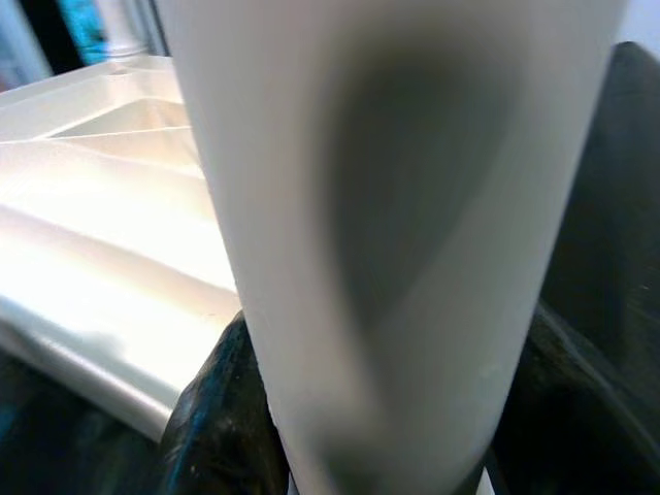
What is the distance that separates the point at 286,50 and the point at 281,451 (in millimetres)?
56

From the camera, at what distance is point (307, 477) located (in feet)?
0.210

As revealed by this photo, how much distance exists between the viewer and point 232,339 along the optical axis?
6.8 cm

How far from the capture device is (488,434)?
6.2cm

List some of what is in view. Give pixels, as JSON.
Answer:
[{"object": "leg", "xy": [402, 236]}]

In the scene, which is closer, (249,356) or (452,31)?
(452,31)

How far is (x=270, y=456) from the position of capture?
2.40 inches

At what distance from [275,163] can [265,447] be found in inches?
1.60

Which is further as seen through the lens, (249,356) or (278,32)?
(249,356)

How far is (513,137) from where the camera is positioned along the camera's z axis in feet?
0.153

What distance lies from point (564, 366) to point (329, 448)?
1.37 inches

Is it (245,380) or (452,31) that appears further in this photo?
(245,380)

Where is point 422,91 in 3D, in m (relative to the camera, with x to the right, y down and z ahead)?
(0.009, -0.015, 0.042)

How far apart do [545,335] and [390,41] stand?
0.048 metres

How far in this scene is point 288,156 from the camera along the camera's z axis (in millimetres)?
46

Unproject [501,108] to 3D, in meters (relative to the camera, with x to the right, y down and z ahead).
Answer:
(0.019, -0.014, 0.045)

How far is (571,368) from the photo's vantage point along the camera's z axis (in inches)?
2.28

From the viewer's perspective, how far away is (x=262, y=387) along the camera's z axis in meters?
0.061
